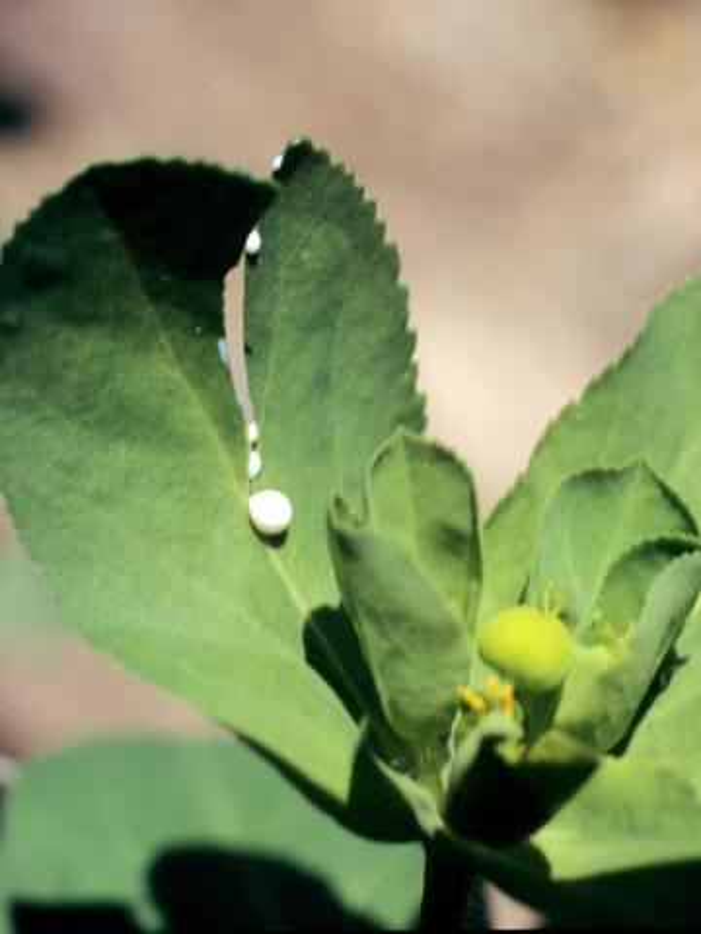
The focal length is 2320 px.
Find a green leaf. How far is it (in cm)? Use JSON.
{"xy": [411, 580], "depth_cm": 7.1}
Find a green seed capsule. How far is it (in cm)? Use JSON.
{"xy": [528, 648], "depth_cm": 7.4}
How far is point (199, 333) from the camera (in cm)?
8.1
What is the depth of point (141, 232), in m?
0.077
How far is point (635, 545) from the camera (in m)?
0.076
